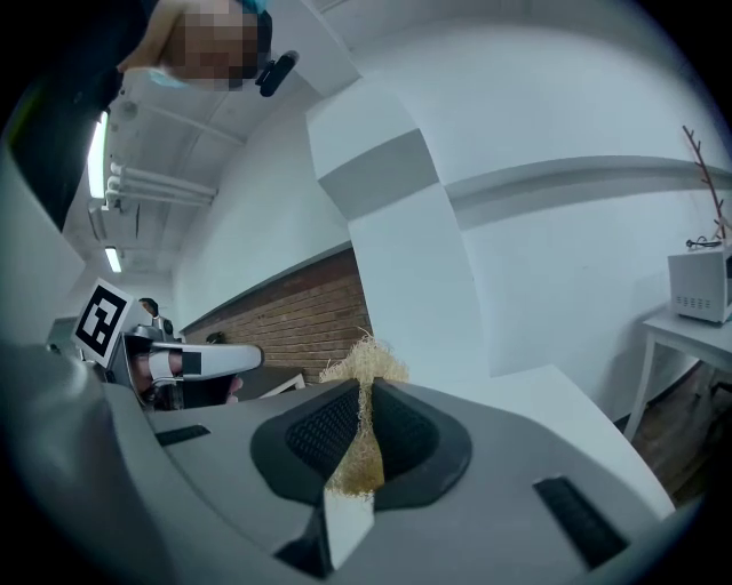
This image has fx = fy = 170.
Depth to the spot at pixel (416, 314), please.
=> 60.3 centimeters.
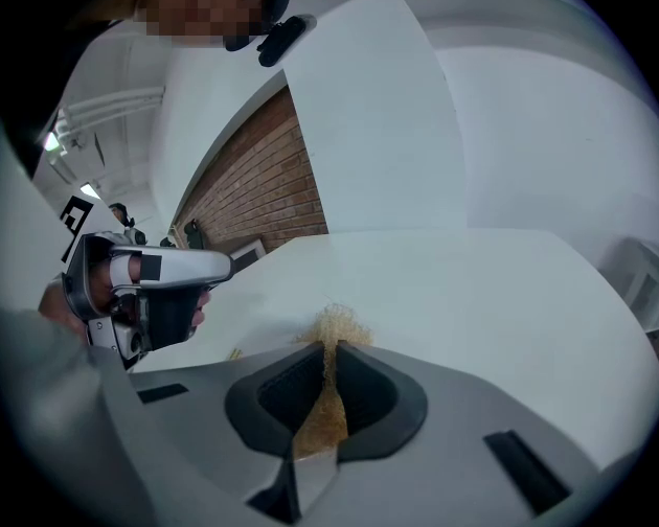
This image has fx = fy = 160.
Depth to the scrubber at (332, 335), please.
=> 11.1 centimeters.
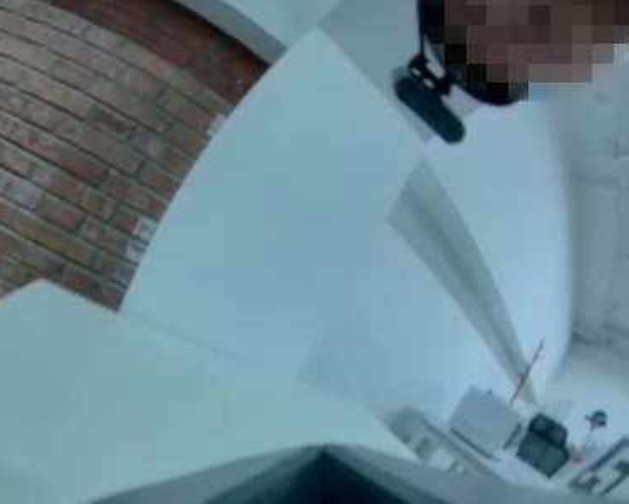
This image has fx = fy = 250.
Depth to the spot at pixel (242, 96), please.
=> 63.2 centimeters.
